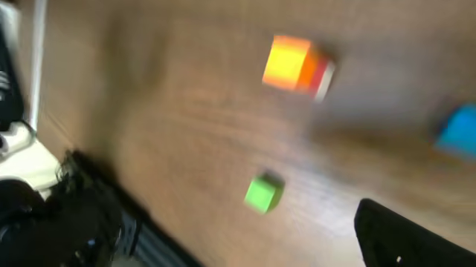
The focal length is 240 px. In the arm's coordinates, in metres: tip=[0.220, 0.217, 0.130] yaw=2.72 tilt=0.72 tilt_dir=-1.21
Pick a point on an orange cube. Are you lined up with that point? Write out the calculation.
Orange cube: at (286, 63)
Going straight down, the gripper lands at: (322, 170)
Offset right in the picture ~ -0.009 m
Offset up in the picture ~ 0.081 m
Picture right, in the arm's axes = (cos(yaw), sin(yaw)) = (cos(2.72), sin(2.72)) = (-0.912, 0.409)
Picture up, in the arm's axes = (-sin(yaw), cos(yaw)) = (-0.409, -0.912)
Move = offset right * picture right + offset up * picture up = -0.009 * (-0.912, 0.409) + 0.081 * (-0.409, -0.912) = (-0.025, -0.078) m
New position = tip + move = (0.220, 0.217) + (-0.025, -0.078) = (0.195, 0.139) m
Length of the move = sqrt((-0.025)**2 + (-0.078)**2) = 0.082 m
Lined up (within 0.02 m)? 0.082 >= 0.02, so no
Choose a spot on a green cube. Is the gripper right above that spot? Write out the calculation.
Green cube: at (262, 193)
Going straight down, the gripper lands at: (322, 170)
Offset right in the picture ~ -0.049 m
Offset up in the picture ~ -0.024 m
Picture right, in the arm's axes = (cos(yaw), sin(yaw)) = (cos(2.72), sin(2.72)) = (-0.912, 0.409)
Picture up, in the arm's axes = (-sin(yaw), cos(yaw)) = (-0.409, -0.912)
Move = offset right * picture right + offset up * picture up = -0.049 * (-0.912, 0.409) + (-0.024) * (-0.409, -0.912) = (0.055, 0.002) m
New position = tip + move = (0.220, 0.217) + (0.055, 0.002) = (0.275, 0.219) m
Length of the move = sqrt(0.055**2 + 0.002**2) = 0.055 m
Lined up (within 0.02 m)? 0.055 >= 0.02, so no
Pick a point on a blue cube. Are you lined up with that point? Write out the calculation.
Blue cube: at (460, 130)
Going straight down, the gripper lands at: (322, 170)
Offset right in the picture ~ 0.090 m
Offset up in the picture ~ 0.038 m
Picture right, in the arm's axes = (cos(yaw), sin(yaw)) = (cos(2.72), sin(2.72)) = (-0.912, 0.409)
Picture up, in the arm's axes = (-sin(yaw), cos(yaw)) = (-0.409, -0.912)
Move = offset right * picture right + offset up * picture up = 0.090 * (-0.912, 0.409) + 0.038 * (-0.409, -0.912) = (-0.098, 0.002) m
New position = tip + move = (0.220, 0.217) + (-0.098, 0.002) = (0.122, 0.219) m
Length of the move = sqrt((-0.098)**2 + 0.002**2) = 0.098 m
Lined up (within 0.02 m)? 0.098 >= 0.02, so no
